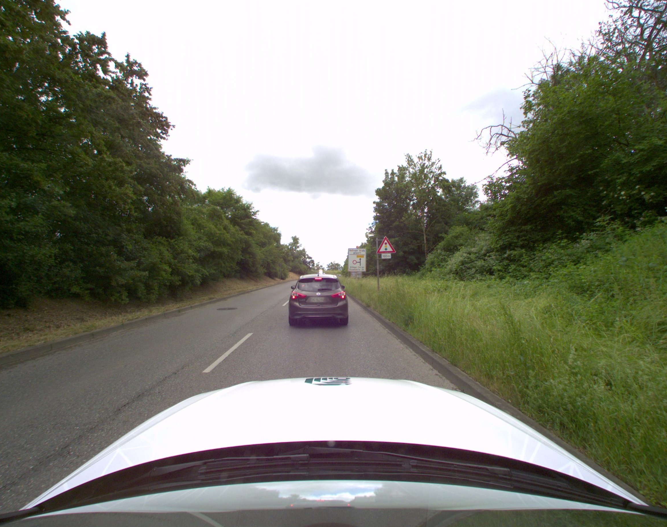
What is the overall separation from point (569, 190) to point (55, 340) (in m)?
18.0

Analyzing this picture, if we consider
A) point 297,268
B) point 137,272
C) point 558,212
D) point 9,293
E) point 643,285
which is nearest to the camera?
point 643,285

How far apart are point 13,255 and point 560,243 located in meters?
17.3

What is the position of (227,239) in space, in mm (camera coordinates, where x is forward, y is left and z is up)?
(17419, 6718, 1476)

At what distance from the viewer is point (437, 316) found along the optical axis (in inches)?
237

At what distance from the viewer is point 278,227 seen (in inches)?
1620

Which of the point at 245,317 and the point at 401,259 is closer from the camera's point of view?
the point at 245,317

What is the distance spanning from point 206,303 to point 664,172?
59.1 ft

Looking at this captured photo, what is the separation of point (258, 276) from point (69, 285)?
23.6 meters

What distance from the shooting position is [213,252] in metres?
16.6

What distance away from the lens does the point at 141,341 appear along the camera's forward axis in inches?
240

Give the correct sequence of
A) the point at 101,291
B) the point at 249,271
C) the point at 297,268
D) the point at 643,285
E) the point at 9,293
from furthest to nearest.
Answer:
the point at 297,268
the point at 249,271
the point at 101,291
the point at 9,293
the point at 643,285

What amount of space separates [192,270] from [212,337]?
8.69 m

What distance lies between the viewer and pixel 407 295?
7801 millimetres

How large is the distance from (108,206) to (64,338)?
617cm

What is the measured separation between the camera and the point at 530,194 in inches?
542

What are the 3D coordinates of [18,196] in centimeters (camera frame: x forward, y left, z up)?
(586, 688, 144)

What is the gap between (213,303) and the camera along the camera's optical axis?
13.8 meters

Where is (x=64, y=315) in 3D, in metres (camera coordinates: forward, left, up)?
(7.71, 7.77, -1.49)

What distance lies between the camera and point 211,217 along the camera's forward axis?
19541mm

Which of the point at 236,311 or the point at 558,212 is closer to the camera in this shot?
the point at 236,311

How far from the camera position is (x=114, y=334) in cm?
683

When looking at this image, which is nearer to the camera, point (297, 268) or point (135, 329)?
point (135, 329)
